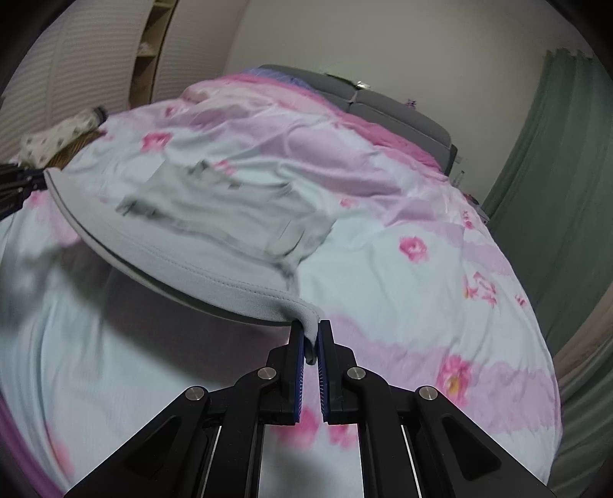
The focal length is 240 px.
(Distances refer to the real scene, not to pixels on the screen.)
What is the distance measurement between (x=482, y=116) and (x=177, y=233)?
2463mm

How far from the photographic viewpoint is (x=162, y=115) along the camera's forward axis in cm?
55.9

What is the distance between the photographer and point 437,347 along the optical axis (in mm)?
267

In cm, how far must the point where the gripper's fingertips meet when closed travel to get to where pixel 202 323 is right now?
13.4

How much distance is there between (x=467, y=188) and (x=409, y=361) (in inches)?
91.93

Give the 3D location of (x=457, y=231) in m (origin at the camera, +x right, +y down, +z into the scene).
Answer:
(0.368, -0.080, 0.503)

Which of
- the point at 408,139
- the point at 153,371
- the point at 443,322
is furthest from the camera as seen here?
the point at 408,139

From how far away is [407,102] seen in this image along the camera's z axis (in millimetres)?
1605

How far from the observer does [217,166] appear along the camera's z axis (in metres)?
0.392

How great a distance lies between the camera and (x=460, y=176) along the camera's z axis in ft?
6.000

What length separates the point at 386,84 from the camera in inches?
61.47

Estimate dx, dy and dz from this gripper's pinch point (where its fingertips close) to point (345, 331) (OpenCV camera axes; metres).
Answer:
(0.039, 0.041, 0.130)

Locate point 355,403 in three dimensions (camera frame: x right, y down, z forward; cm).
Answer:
(1.4, 4.4, 6.5)

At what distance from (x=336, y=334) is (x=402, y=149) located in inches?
49.80

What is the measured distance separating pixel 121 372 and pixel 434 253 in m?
0.489

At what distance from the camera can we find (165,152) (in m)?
0.377

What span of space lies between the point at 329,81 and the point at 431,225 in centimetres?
171.3

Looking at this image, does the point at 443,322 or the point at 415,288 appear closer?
the point at 443,322

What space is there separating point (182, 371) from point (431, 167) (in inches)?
57.11

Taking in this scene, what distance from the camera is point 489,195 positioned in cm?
177.0

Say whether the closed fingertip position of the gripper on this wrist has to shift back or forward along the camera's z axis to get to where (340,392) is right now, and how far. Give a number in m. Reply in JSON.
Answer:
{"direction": "back", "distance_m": 0.060}

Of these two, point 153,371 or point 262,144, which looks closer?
point 153,371

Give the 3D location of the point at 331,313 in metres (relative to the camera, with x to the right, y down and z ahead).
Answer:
(0.025, 0.057, 0.269)

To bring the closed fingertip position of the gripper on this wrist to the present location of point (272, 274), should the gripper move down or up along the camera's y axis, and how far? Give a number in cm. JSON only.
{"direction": "up", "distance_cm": 2.4}

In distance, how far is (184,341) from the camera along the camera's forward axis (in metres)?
0.188

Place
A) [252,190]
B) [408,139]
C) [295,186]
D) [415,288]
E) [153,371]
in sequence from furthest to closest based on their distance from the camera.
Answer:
[408,139], [295,186], [252,190], [415,288], [153,371]

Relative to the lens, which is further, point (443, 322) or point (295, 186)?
point (295, 186)
